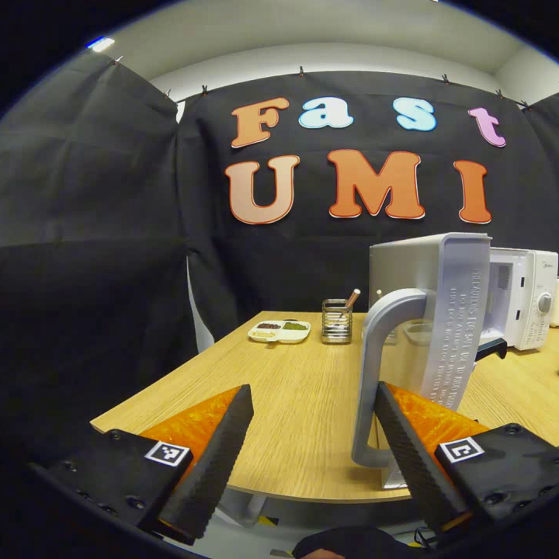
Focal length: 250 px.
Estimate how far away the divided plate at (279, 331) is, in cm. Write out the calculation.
Real size ≈ 17.1 cm
Edge pixels: (248, 332), (309, 332)
Size in the image = 309 − 248 = 61 px
Distance = focal length × real size ÷ size in the image = 250 × 17.1 ÷ 61 = 70.1 cm
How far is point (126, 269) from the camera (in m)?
0.68
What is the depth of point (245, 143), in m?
0.92
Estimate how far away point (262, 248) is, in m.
1.00
